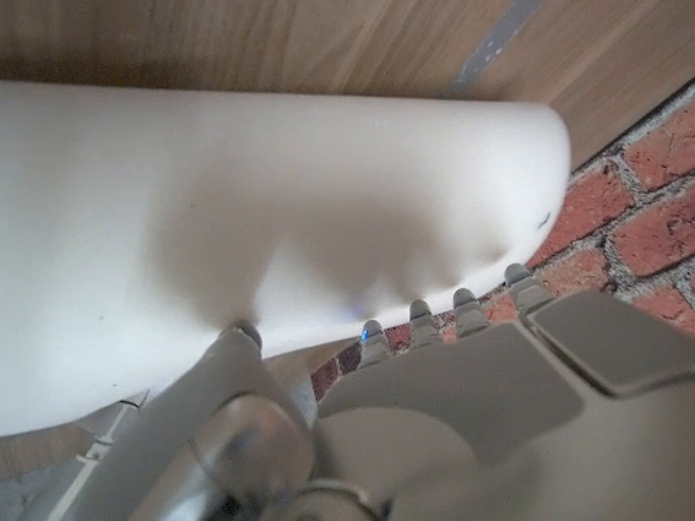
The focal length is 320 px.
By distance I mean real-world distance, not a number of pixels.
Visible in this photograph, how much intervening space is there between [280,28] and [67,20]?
6.1 cm

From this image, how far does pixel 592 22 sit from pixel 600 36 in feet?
0.044

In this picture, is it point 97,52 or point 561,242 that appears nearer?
point 97,52

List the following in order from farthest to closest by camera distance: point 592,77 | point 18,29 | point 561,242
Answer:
1. point 561,242
2. point 592,77
3. point 18,29

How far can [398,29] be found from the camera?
0.427 feet

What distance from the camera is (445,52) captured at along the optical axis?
14.4 centimetres

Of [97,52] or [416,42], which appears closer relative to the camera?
[97,52]

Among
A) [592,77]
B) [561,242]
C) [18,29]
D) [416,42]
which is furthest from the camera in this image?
[561,242]

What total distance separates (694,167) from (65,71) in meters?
0.489

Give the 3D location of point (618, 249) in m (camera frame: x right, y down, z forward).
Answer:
(0.320, -0.012, 0.356)

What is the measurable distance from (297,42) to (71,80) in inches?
2.97

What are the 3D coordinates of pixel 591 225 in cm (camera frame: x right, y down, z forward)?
(30.3, -4.0, 37.8)

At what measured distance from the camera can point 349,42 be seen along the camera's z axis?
0.129m

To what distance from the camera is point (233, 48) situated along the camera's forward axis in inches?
4.72

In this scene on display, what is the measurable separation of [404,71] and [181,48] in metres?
0.088

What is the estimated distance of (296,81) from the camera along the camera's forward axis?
135 mm

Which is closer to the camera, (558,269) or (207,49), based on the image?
(207,49)

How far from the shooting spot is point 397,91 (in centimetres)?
15.4

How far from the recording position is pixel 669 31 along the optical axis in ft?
0.583

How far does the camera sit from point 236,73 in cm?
12.7

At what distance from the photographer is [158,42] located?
0.113 metres

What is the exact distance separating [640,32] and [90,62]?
26.0cm

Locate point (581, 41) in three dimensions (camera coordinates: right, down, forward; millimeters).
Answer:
(121, -104, 161)
